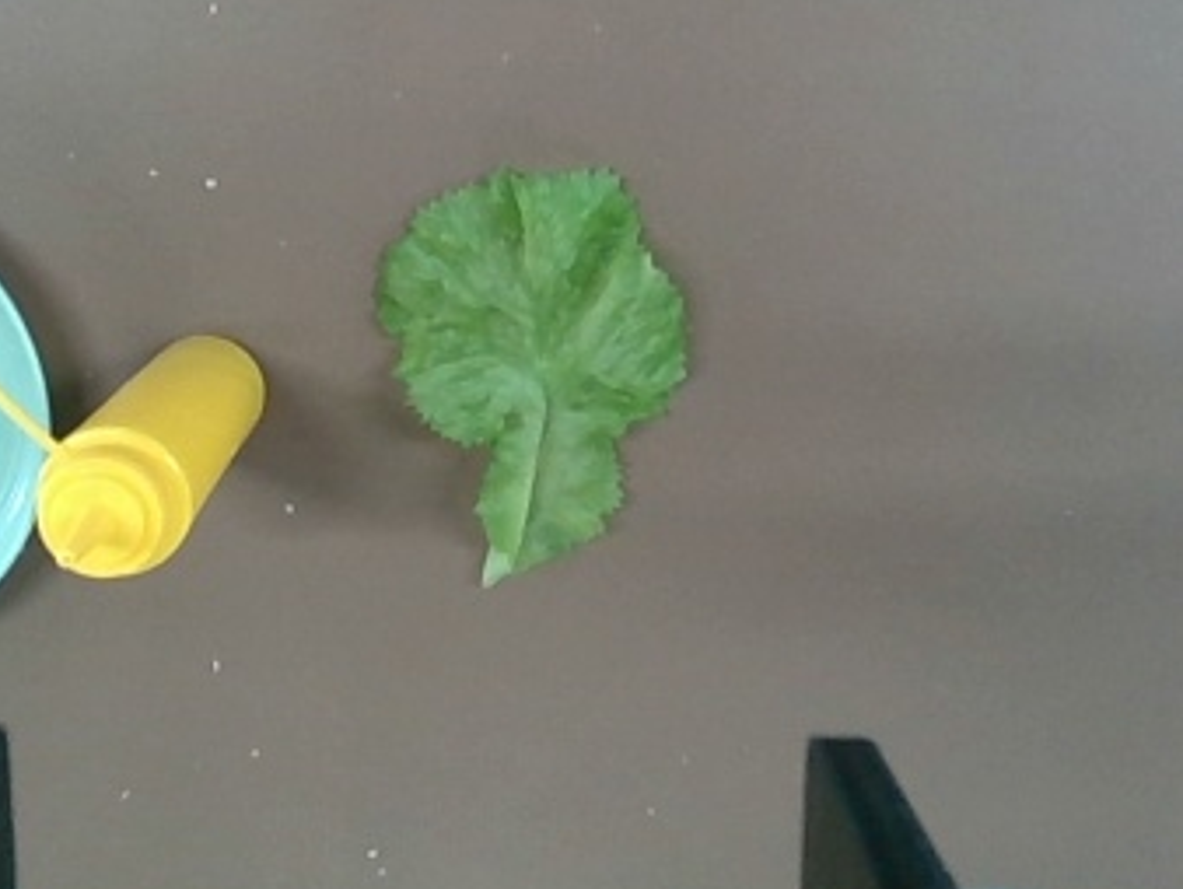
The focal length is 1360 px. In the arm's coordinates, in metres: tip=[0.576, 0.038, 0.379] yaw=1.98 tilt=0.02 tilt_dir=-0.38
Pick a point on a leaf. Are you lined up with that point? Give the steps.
Leaf: pixel (526, 302)
Spot straight below the gripper: (484, 306)
Offset right in the picture ≈ 0.016 m
Offset up in the picture ≈ 0.002 m
Picture right, in the arm's axes = (cos(yaw), sin(yaw)) = (cos(1.98), sin(1.98)) = (-0.398, 0.917)
Picture up, in the arm's axes = (-sin(yaw), cos(yaw)) = (-0.917, -0.398)
Move = offset right × picture right + offset up × picture up = 0.016 × (-0.398, 0.917) + 0.002 × (-0.917, -0.398) = (-0.008, 0.014) m
Goal = tip + move = (0.576, 0.038) + (-0.008, 0.014) = (0.568, 0.052) m
Length of the move = √((-0.008)² + 0.014²) = 0.016 m
Lined up (within 0.02 m)? 0.016 < 0.02, so yes
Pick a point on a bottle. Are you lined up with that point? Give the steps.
Bottle: pixel (124, 488)
Spot straight below the gripper: (484, 306)
Offset right in the picture ≈ -0.104 m
Offset up in the picture ≈ -0.030 m
Picture right, in the arm's axes = (cos(yaw), sin(yaw)) = (cos(1.98), sin(1.98)) = (-0.398, 0.917)
Picture up, in the arm's axes = (-sin(yaw), cos(yaw)) = (-0.917, -0.398)
Move = offset right × picture right + offset up × picture up = -0.104 × (-0.398, 0.917) + (-0.030) × (-0.917, -0.398) = (0.069, -0.083) m
Goal = tip + move = (0.576, 0.038) + (0.069, -0.083) = (0.645, -0.045) m
Length of the move = √(0.069² + (-0.083)²) = 0.108 m
Lined up (within 0.02 m)? 0.108 ≥ 0.02, so no
